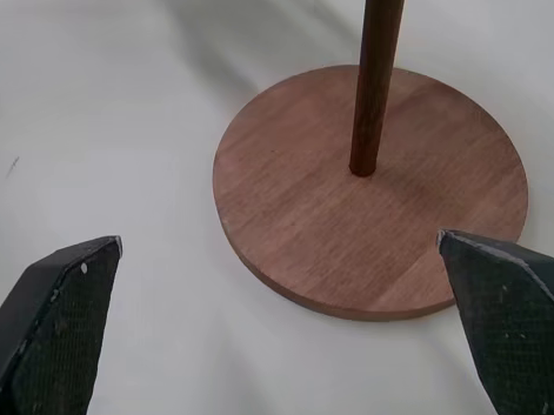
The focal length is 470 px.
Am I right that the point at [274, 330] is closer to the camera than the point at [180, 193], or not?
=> Yes
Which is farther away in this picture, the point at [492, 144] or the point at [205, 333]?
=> The point at [492, 144]
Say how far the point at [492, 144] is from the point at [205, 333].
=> Approx. 6.2 in
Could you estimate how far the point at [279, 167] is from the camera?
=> Approx. 8.8 in
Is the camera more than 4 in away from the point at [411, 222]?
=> Yes
